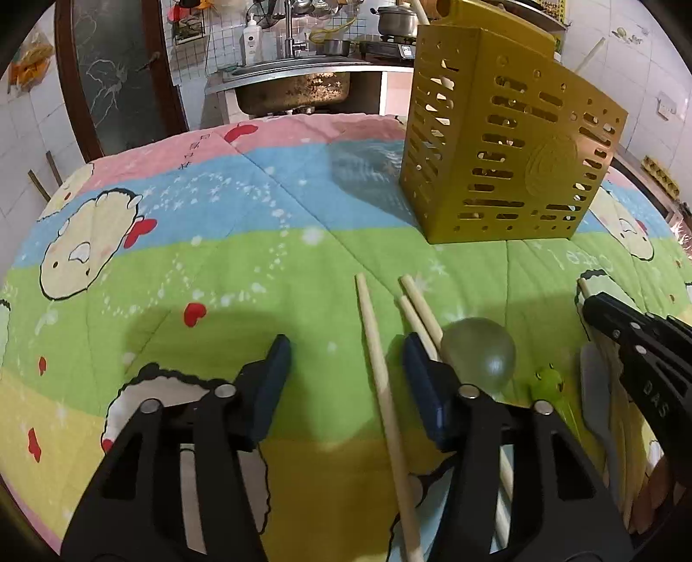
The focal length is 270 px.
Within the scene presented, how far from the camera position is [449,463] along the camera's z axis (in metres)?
0.084

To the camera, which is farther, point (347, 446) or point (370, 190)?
point (370, 190)

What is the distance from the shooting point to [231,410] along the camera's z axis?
0.068m

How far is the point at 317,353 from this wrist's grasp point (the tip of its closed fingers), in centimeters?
1.9

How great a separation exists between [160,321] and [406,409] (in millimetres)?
133

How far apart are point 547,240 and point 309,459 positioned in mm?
218

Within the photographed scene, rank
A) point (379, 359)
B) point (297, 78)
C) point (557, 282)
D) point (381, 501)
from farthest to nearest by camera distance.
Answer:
point (297, 78)
point (557, 282)
point (379, 359)
point (381, 501)

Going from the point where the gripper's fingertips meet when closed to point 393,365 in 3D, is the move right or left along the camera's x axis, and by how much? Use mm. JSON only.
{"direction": "right", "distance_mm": 21}

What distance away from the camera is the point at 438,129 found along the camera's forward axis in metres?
0.126

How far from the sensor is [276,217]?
16.6 cm

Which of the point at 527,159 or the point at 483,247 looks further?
the point at 483,247

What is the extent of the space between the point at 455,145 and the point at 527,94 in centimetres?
5.1

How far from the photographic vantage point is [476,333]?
0.355 feet

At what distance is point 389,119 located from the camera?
27.1 centimetres

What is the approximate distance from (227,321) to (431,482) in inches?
4.71

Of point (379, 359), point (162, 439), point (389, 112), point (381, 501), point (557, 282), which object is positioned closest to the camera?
point (162, 439)

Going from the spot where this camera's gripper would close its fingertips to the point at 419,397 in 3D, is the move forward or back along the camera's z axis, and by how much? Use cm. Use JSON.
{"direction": "back", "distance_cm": 4.3}

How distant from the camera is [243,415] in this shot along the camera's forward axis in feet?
0.223

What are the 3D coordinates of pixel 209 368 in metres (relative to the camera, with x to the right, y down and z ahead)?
(-0.064, 0.044, 0.108)

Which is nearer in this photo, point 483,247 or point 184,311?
point 184,311

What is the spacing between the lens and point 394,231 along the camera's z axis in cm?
16.3

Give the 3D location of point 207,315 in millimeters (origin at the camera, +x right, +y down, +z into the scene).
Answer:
(-72, 21, 124)

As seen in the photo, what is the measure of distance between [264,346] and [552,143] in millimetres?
192

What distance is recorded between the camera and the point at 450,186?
13.2 centimetres

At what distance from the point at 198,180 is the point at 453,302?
218 mm

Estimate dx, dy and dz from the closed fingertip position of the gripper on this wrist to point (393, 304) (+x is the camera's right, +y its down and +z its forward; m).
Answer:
(0.024, -0.020, 0.001)

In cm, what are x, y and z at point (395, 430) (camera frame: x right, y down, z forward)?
(2.0, 6.3, 9.4)
